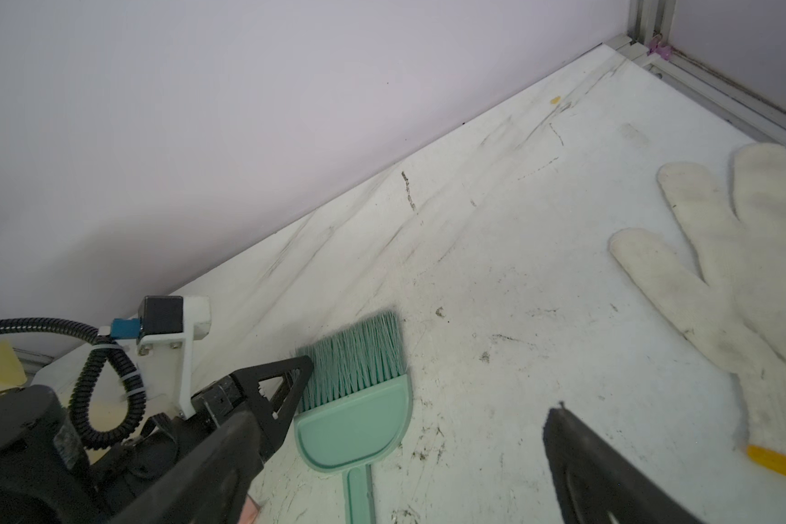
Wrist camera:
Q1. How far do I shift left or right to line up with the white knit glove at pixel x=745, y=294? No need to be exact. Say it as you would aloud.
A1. nine inches right

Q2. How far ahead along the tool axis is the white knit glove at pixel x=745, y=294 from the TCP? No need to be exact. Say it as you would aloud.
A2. four inches

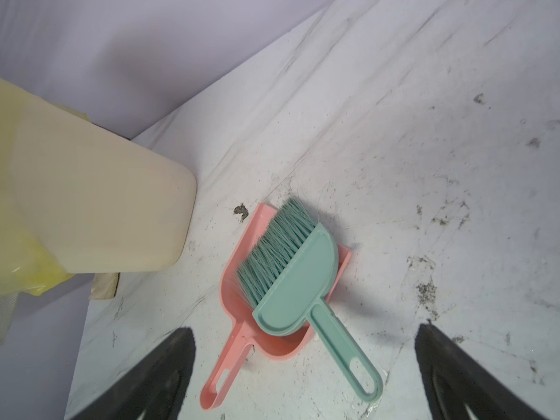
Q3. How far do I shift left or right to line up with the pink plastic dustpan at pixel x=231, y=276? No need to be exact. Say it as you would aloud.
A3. three inches left

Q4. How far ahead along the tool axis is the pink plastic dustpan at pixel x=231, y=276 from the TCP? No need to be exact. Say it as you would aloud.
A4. seven inches

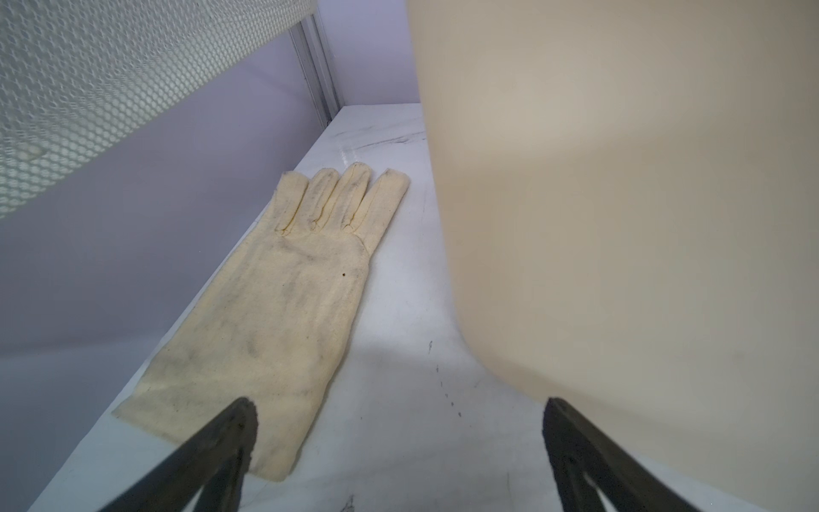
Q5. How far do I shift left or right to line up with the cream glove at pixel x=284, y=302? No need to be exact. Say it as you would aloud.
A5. three inches left

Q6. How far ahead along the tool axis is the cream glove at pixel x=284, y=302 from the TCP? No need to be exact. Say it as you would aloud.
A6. four inches

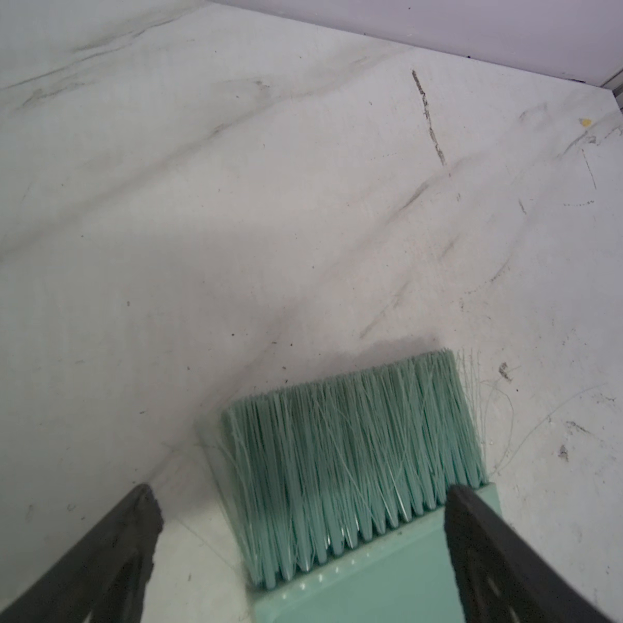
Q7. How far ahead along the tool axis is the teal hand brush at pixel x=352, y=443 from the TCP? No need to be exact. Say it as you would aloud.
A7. two inches

